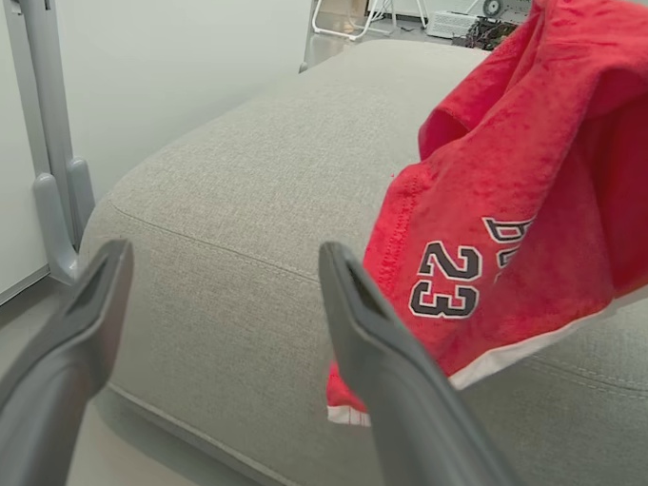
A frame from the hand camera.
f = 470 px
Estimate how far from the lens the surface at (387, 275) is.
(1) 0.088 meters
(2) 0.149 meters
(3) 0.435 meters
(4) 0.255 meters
(4)
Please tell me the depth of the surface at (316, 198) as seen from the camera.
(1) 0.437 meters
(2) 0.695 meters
(1)
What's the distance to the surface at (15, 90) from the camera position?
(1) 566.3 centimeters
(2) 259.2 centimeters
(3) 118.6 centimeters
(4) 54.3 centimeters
(4)
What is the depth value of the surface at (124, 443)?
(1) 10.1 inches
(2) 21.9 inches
(2)
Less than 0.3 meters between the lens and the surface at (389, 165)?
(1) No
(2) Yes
(1)
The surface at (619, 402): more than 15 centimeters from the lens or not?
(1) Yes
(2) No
(1)
